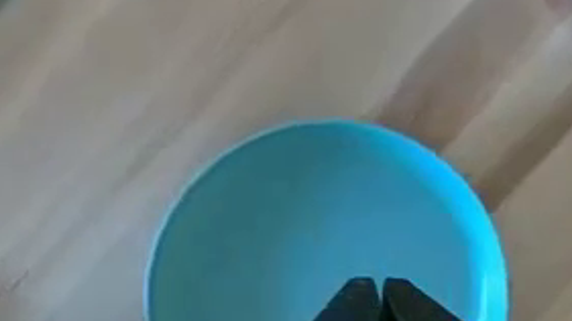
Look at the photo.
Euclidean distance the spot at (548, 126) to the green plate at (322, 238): 13.7 centimeters
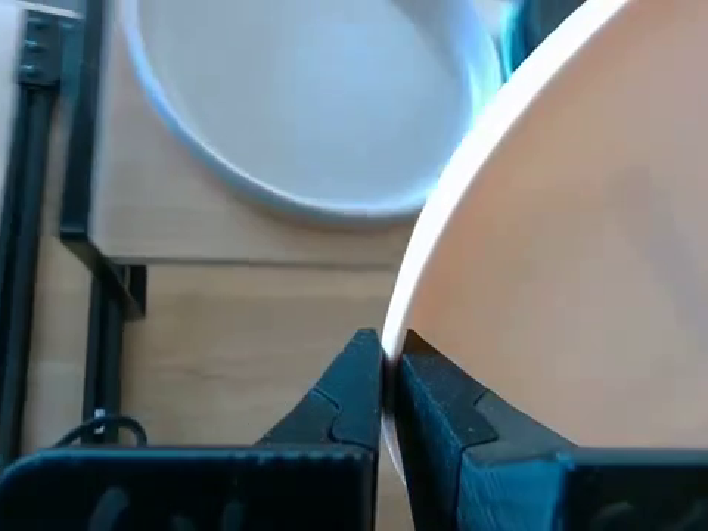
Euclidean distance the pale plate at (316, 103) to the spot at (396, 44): 6.3 centimeters
